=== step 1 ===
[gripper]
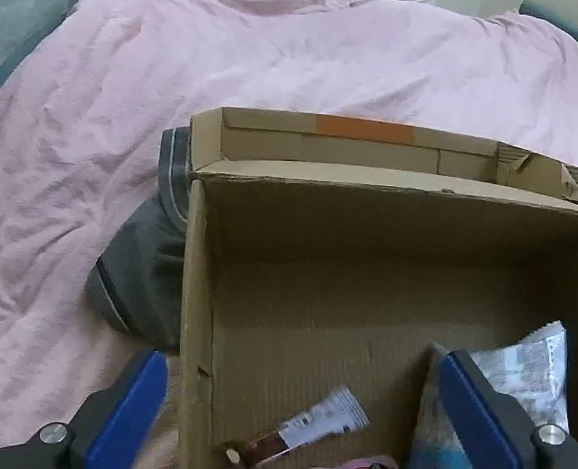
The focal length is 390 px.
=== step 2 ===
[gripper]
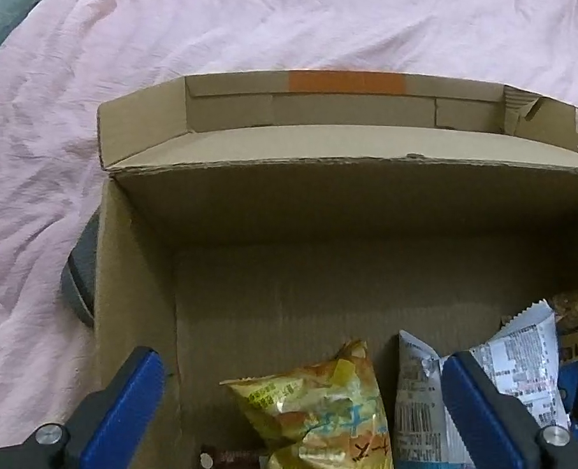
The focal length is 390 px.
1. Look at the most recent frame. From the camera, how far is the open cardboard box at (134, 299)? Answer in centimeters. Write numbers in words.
sixteen centimetres
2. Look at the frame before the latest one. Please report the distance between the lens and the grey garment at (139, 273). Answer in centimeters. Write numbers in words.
twenty-seven centimetres
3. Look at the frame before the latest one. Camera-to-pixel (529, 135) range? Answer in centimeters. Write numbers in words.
fifty-four centimetres
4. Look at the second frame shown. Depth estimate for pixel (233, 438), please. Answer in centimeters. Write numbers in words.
twenty centimetres
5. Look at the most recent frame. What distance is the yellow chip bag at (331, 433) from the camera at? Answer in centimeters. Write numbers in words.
sixteen centimetres
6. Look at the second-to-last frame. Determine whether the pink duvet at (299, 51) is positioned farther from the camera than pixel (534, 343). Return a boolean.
true
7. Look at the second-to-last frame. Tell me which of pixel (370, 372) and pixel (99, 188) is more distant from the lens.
pixel (99, 188)
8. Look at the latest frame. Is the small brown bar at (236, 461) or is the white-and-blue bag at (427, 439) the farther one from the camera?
the small brown bar
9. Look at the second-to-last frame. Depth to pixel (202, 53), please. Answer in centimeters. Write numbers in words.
fifty-seven centimetres
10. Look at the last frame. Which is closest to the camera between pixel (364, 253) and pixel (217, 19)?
pixel (364, 253)
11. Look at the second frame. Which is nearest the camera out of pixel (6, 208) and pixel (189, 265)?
pixel (189, 265)
